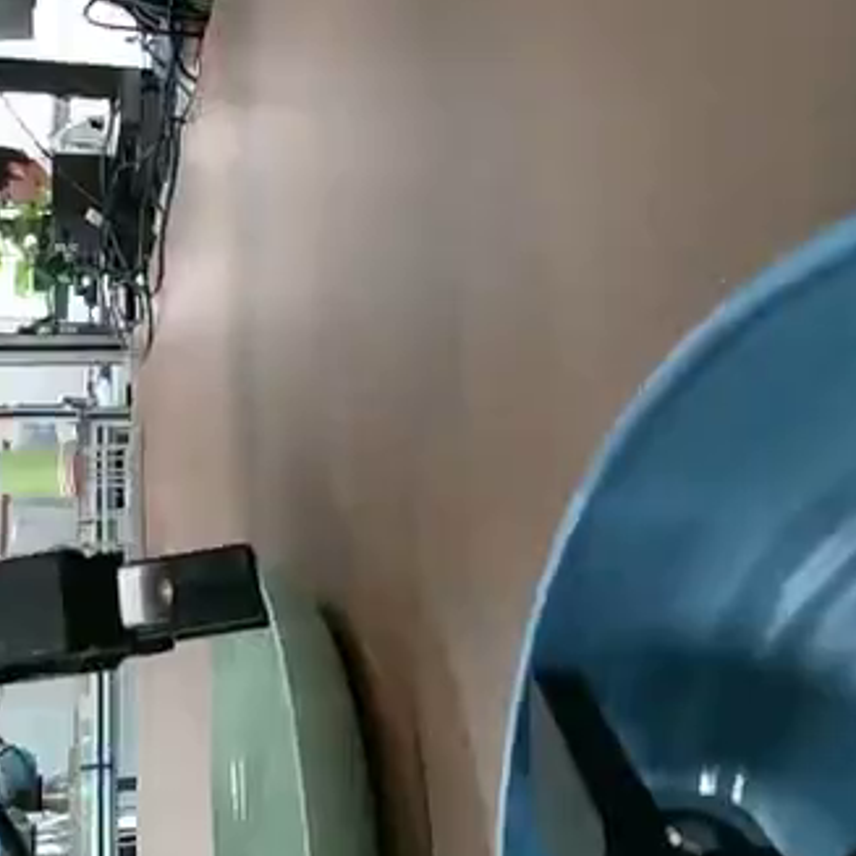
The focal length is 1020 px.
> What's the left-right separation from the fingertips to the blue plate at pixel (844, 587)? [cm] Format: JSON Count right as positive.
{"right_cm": 7.2}
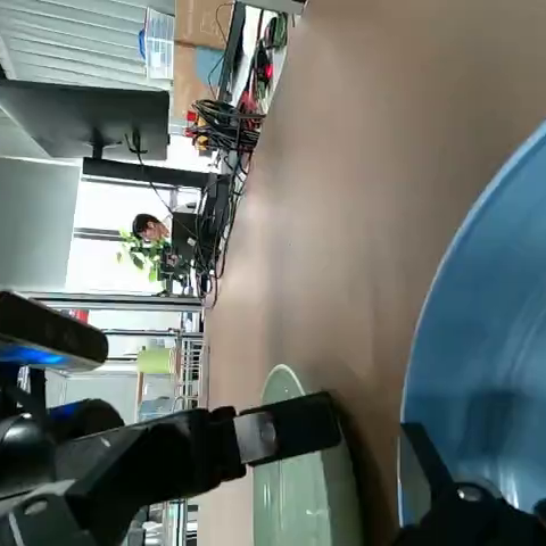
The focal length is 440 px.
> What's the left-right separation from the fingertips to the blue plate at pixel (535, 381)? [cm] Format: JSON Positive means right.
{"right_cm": 7.5}
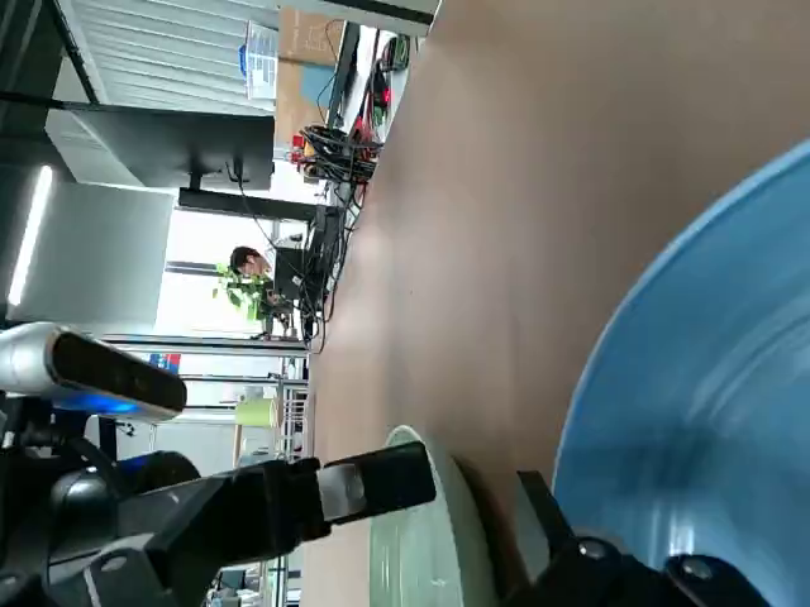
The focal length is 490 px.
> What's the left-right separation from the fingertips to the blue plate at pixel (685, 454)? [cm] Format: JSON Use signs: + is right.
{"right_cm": 8.3}
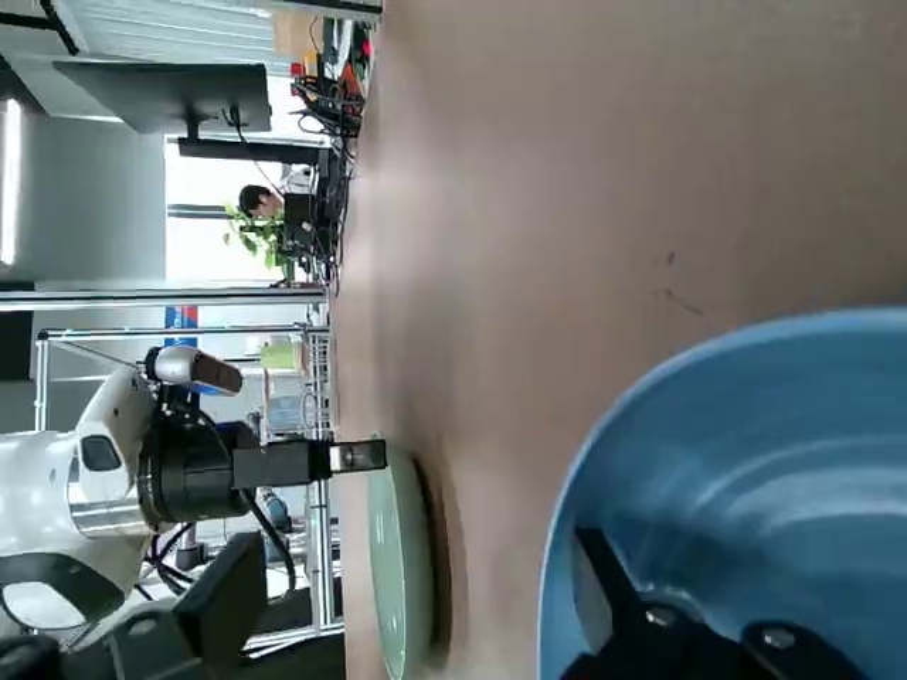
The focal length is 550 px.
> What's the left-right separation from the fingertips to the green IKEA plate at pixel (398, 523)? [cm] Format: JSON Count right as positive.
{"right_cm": -3.3}
